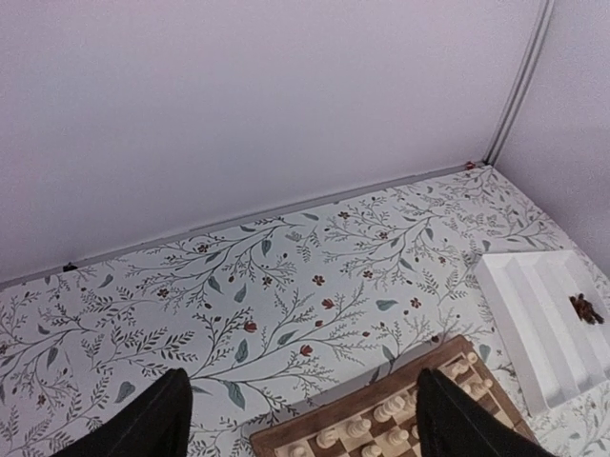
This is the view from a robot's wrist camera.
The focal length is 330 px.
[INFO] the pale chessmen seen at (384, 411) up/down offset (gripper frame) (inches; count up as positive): -8.2
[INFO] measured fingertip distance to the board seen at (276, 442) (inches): 9.3
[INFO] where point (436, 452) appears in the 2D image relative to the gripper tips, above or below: below
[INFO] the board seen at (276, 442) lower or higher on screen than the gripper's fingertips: lower
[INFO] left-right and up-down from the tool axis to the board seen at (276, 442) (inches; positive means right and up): -1.0, -8.5
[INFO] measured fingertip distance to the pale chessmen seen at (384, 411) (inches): 9.9
